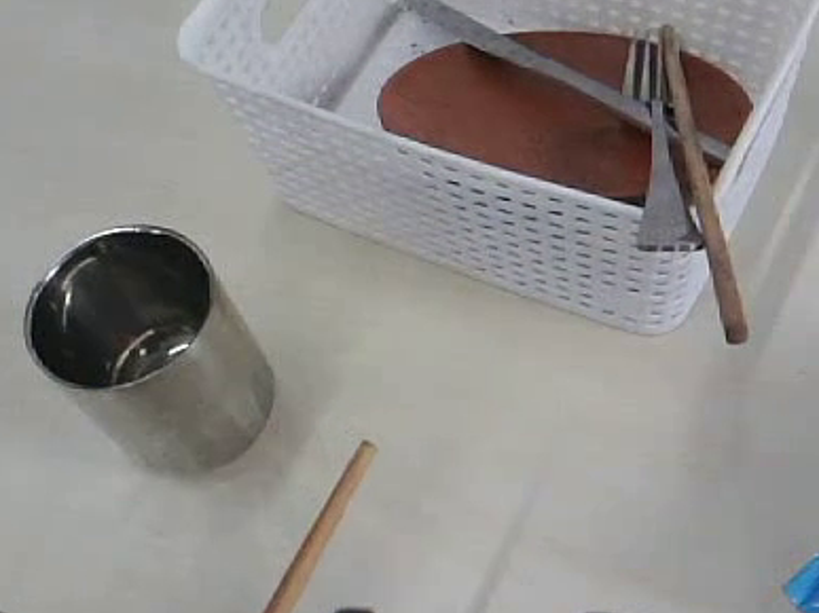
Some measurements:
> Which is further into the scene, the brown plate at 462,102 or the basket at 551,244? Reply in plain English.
Seen from the camera, of the brown plate at 462,102 and the basket at 551,244 the further one is the brown plate.
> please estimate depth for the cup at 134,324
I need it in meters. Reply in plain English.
The estimated depth of the cup at 134,324 from the camera is 0.398 m.
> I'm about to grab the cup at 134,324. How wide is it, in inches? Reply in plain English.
The real-world width of the cup at 134,324 is close to 2.6 in.
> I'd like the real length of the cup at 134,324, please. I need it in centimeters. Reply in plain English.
Taking its longest dimension, the cup at 134,324 measures about 9.4 cm.
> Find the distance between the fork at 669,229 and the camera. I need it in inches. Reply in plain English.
Looking through the camera, the fork at 669,229 is about 12.0 in away.
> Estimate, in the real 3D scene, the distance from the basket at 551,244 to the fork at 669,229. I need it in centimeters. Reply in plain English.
A string stretched from the basket at 551,244 to the fork at 669,229 would measure 7.8 cm.
